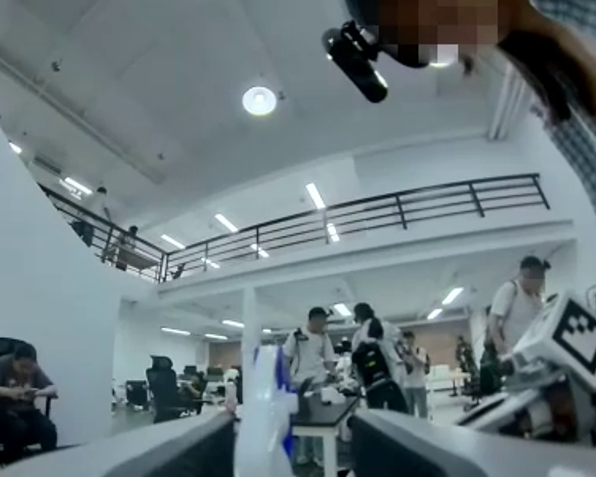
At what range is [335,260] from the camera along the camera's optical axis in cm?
308.7

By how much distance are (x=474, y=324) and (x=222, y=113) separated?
7.253 metres

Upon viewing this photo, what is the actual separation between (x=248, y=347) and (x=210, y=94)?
13.175ft

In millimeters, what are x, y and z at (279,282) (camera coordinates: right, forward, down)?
(-246, 3210, 598)

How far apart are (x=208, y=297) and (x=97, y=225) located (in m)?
2.321

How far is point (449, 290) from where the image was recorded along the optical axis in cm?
401.9

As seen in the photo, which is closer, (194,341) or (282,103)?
(282,103)

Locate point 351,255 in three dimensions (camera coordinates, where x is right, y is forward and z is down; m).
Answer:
(0.679, 3.049, 0.210)

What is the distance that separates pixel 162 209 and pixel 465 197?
543.4 cm

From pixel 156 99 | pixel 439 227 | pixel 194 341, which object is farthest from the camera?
pixel 194 341

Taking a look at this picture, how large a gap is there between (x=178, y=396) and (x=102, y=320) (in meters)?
1.111

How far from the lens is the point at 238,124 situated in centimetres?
425.0

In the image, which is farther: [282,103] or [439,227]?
[282,103]

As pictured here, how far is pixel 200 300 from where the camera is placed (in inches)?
145.31

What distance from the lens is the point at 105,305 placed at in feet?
6.456

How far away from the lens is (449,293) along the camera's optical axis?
403.6 cm

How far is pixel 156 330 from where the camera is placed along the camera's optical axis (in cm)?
423.4

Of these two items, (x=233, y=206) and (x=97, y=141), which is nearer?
(x=97, y=141)

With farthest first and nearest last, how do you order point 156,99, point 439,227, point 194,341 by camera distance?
point 194,341
point 156,99
point 439,227

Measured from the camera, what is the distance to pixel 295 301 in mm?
4083

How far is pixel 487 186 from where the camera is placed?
3.168 m

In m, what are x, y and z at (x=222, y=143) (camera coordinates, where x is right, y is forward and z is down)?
(-1.415, 4.546, -1.887)

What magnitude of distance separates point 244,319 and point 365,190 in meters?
2.630
